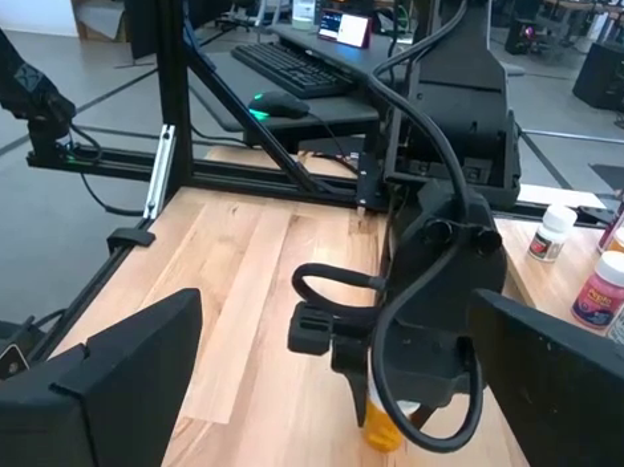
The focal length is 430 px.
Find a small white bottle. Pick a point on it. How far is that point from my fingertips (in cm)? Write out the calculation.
Where the fingertips would meet: pixel (341, 304), depth ≈ 10.9 cm
Small white bottle: pixel (560, 216), depth ≈ 53.5 cm
Forward = object depth − fingertip depth = 53.5 − 10.9 = 42.6 cm
Right of the fingertips ≈ 31.5 cm
Down from the fingertips ≈ -3.7 cm
Straight-line distance = √(forward² + right² + down²) = √(42.6² + 31.5² + (-3.7)²) = 53.1 cm
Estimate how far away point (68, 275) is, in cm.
173.9
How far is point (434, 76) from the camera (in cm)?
28.3
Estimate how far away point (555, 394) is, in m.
0.076
